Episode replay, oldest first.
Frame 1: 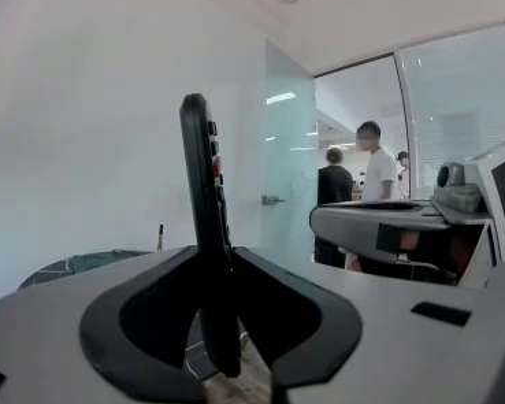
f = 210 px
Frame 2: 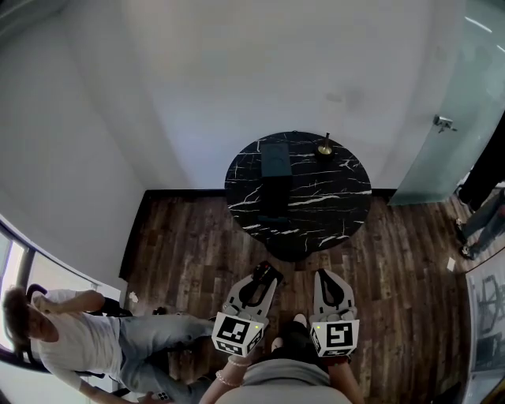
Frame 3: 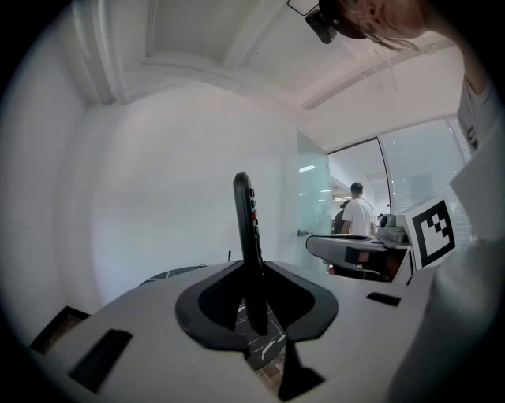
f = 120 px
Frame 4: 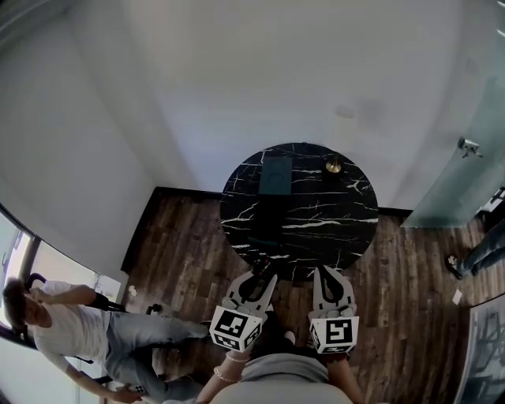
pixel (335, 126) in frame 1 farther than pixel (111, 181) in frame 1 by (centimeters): 228.8
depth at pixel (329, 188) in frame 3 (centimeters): 167.8
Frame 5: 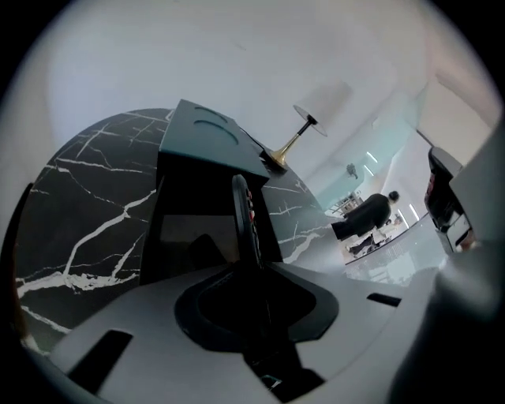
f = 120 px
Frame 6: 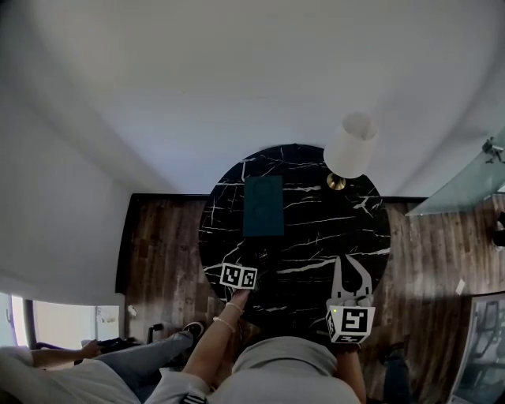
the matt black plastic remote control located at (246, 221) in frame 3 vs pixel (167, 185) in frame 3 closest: matt black plastic remote control located at (246, 221) in frame 3
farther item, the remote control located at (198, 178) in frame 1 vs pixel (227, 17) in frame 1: pixel (227, 17) in frame 1
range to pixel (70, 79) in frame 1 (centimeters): 61.2
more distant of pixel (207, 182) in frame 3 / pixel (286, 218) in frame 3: pixel (286, 218) in frame 3
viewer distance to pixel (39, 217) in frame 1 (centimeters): 65.2
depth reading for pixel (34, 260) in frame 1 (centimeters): 65.9
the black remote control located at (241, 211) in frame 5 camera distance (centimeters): 8.2
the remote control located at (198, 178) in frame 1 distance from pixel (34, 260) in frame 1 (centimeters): 115.4
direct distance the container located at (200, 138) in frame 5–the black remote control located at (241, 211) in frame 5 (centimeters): 12.6
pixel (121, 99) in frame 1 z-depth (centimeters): 81.1
